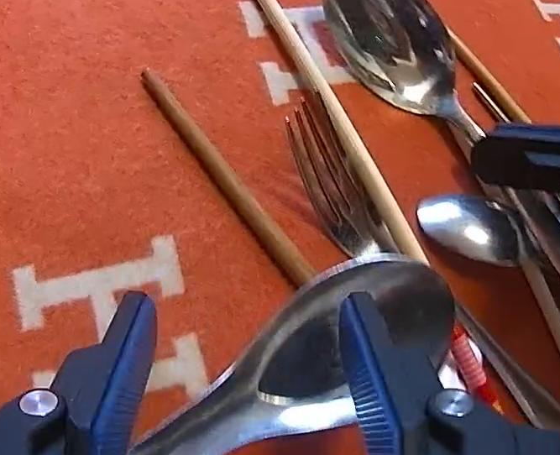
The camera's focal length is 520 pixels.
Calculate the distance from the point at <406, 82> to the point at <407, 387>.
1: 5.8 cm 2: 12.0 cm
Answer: 2
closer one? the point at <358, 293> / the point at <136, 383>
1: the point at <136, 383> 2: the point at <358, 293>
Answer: 1
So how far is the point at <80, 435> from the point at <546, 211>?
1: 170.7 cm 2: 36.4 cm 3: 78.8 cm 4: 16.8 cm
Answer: 4
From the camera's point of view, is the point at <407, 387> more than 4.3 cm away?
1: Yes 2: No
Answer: 1
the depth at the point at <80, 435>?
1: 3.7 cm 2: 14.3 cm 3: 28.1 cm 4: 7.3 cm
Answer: 4
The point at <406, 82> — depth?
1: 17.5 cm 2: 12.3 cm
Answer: 1
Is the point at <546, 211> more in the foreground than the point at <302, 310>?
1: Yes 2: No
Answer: 2
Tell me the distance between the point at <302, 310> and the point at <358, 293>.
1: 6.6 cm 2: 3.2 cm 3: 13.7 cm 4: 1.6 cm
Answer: 4
